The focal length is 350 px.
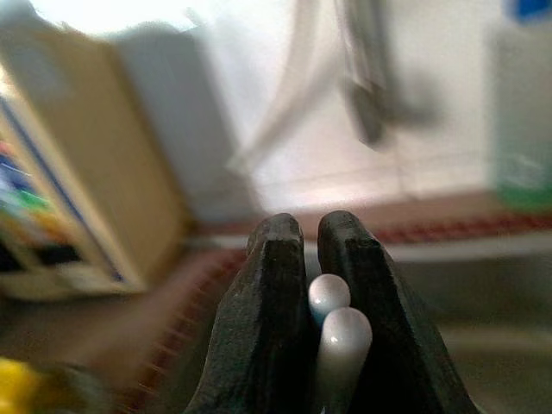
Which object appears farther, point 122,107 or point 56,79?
point 122,107

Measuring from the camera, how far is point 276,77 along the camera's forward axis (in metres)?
0.388

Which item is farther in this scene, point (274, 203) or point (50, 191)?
point (274, 203)

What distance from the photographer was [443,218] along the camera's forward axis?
365 millimetres

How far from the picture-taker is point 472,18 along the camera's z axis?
0.321 meters

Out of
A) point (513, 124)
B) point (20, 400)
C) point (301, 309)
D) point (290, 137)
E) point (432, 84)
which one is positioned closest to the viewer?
point (301, 309)

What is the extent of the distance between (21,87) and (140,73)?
0.532 ft

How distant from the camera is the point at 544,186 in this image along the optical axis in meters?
0.320

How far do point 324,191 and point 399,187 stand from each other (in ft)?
0.301

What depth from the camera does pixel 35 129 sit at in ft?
0.989

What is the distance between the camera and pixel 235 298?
0.063 meters

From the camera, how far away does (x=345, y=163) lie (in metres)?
0.418

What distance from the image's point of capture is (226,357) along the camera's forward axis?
0.178 feet

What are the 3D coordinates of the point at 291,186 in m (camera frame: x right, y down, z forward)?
(0.021, -0.022, 0.450)

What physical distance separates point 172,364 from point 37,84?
0.923 feet

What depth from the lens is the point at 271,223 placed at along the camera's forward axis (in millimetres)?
85

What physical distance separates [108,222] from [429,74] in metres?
0.363

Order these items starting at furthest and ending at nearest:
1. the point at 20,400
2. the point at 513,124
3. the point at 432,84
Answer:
the point at 432,84 → the point at 513,124 → the point at 20,400

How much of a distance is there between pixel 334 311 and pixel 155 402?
0.305 meters

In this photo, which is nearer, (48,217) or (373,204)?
(48,217)

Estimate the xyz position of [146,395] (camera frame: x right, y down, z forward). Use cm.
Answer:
(-11.1, 16.5, 29.3)

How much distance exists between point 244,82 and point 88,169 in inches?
7.64

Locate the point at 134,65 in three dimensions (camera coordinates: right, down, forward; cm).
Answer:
(-17.5, -17.3, 42.7)
